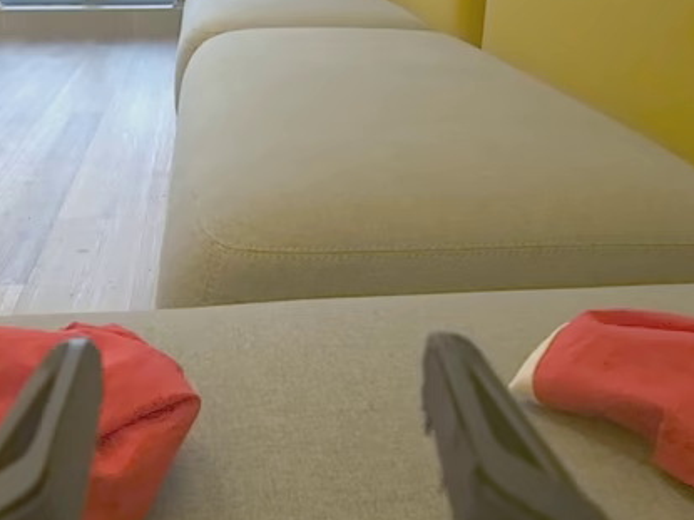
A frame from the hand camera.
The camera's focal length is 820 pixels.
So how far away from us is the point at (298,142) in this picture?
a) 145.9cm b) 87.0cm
b

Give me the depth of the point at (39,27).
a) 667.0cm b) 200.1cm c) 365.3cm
c

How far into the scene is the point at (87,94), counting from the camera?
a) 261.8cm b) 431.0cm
a

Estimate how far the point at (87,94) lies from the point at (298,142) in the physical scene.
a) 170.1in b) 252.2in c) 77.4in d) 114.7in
c

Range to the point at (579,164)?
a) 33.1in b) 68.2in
a

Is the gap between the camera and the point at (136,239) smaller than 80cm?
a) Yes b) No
b

